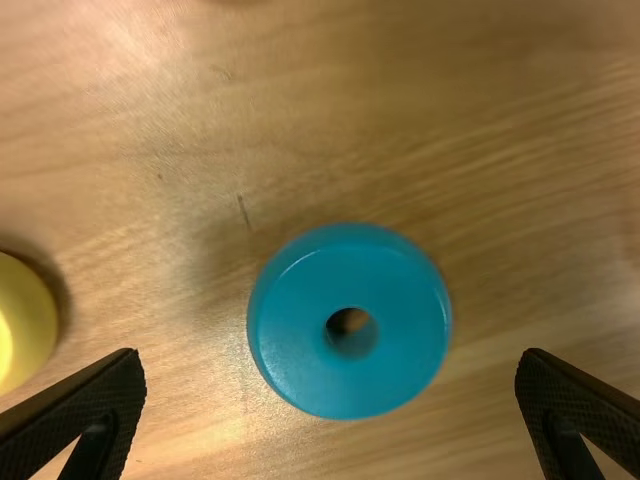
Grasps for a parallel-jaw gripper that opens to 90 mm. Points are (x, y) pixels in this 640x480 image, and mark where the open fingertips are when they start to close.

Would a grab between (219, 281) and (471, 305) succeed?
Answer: Yes

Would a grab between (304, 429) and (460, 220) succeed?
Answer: Yes

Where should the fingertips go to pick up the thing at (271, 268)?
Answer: [[219, 339], [469, 280]]

